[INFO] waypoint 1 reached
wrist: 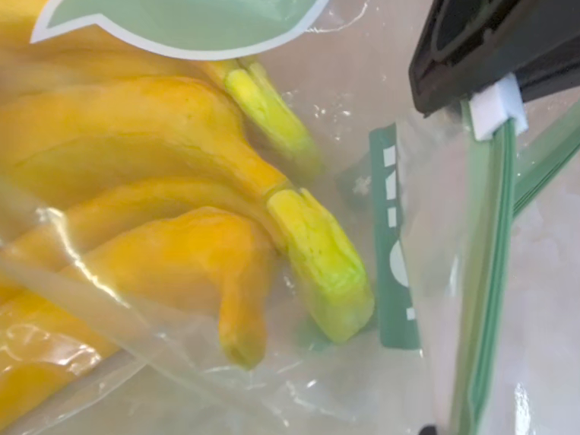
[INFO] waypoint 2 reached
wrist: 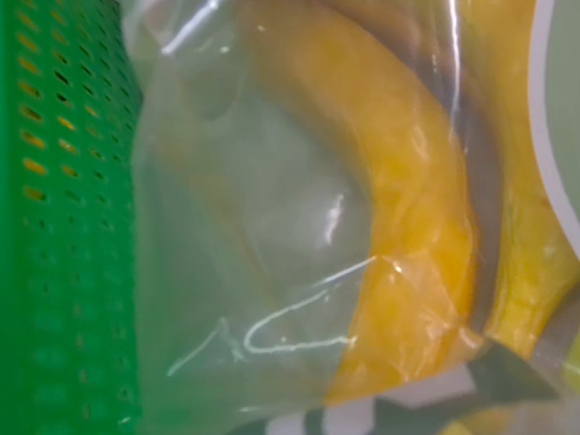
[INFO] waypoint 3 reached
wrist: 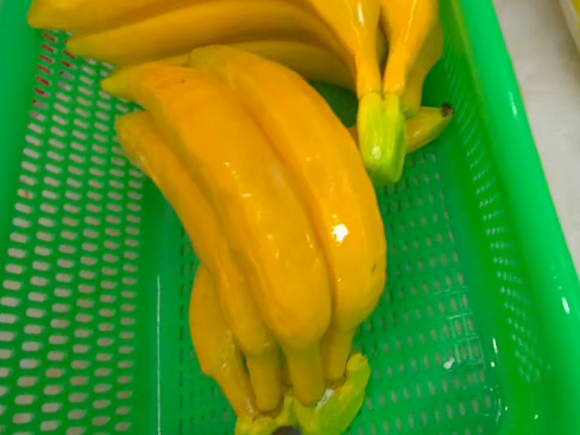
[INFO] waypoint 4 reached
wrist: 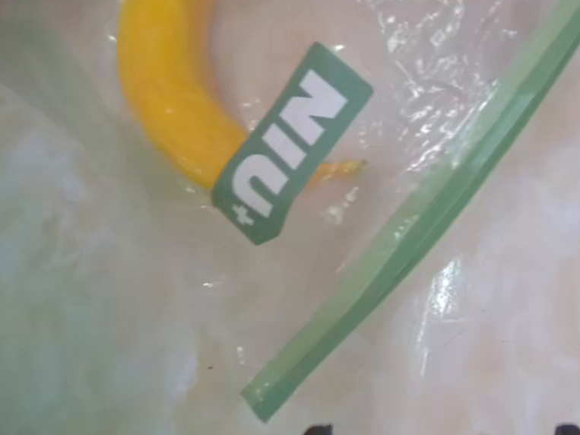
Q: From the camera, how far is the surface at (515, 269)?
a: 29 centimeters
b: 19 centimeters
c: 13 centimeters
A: b
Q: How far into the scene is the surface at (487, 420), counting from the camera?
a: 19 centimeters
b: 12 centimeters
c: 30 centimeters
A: a
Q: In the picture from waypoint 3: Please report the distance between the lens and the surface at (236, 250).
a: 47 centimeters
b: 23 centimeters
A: b
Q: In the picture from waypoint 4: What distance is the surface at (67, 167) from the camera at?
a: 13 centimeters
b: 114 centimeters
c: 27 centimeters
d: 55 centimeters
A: c
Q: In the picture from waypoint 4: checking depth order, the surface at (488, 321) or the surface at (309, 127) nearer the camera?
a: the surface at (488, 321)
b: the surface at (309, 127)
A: b
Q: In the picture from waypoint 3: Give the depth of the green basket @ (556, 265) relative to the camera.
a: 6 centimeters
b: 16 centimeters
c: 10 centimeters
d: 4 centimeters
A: b
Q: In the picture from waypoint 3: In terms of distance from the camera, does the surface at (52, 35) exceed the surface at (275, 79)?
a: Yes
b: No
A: a
